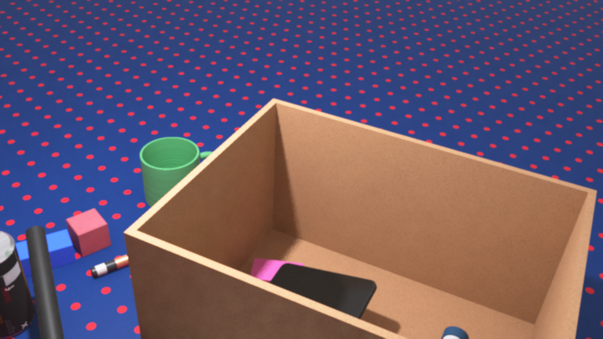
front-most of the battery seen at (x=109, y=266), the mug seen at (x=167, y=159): The battery
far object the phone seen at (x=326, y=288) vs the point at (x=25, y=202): The point at (x=25, y=202)
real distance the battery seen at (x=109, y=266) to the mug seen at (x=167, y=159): 0.221 m
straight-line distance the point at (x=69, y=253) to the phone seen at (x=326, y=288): 0.358 m
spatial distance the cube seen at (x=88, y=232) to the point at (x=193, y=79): 0.542 m
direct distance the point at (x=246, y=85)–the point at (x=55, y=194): 0.477 m
